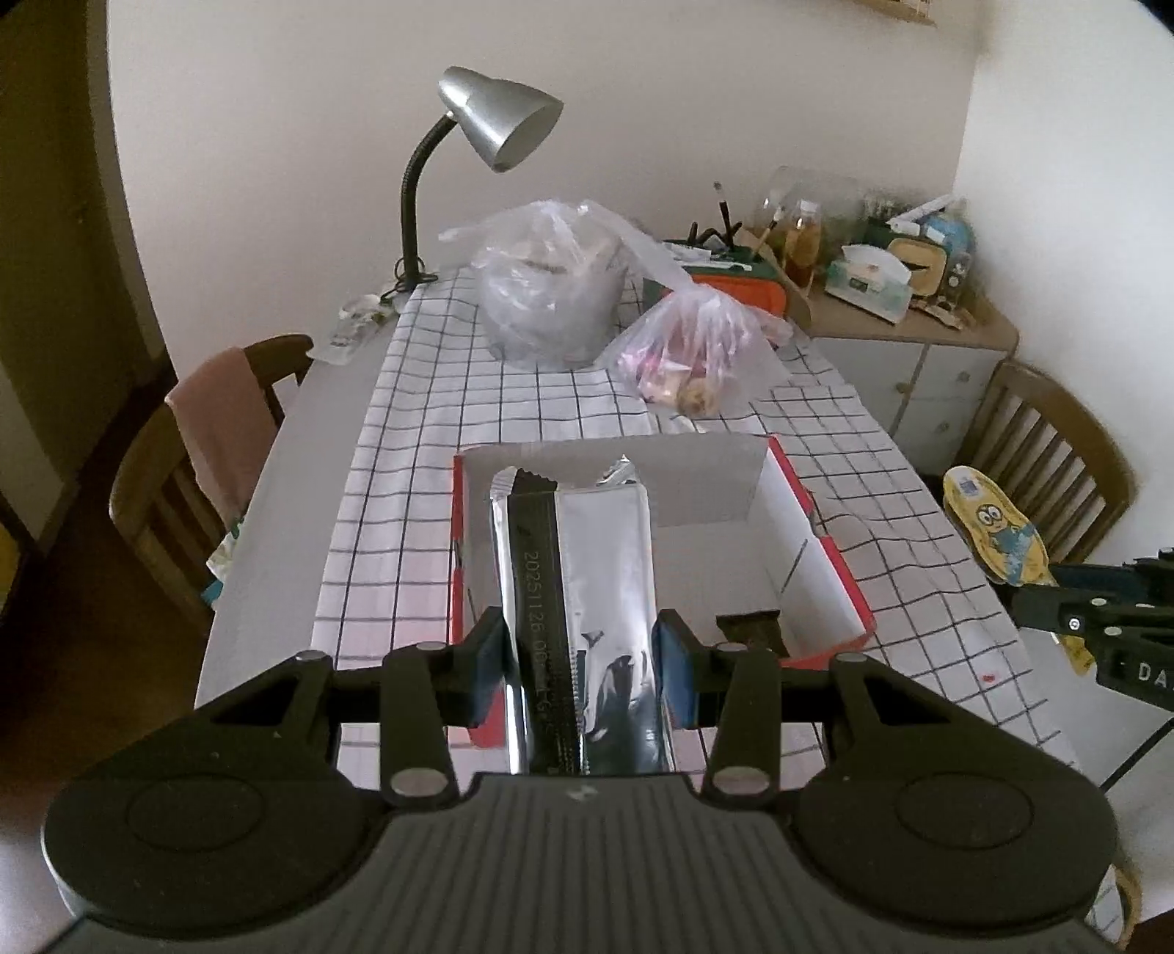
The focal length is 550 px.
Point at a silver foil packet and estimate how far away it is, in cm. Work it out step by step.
Pixel: (585, 710)
Edges: (508, 626), (655, 615)
Size in pixels = sqrt((655 - 508)^2 + (626 - 615)^2) = 147 px
Physical size: about 3.6 cm
Depth = focal length * physical size / size in pixels = 550 * 3.6 / 147 = 13.5 cm
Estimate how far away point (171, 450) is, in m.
0.624
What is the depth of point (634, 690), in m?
0.127
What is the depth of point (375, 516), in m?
0.525
